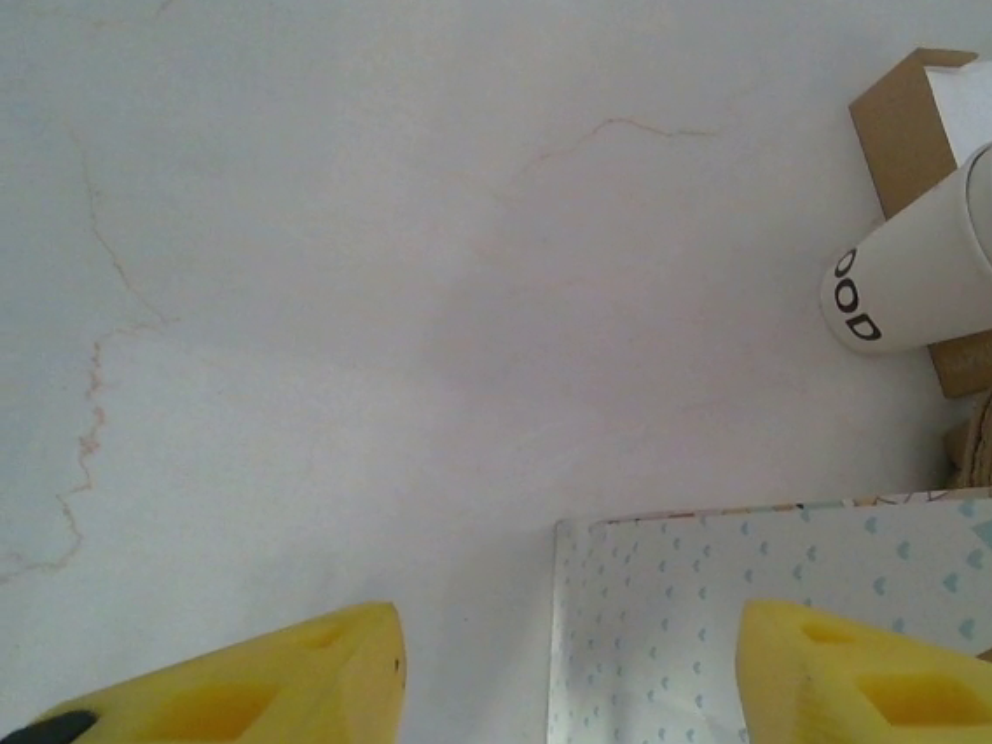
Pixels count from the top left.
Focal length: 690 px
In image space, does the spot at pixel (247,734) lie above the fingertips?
no
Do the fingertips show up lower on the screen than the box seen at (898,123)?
yes
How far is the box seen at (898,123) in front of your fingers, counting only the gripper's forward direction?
0.380 m
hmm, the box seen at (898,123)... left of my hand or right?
right
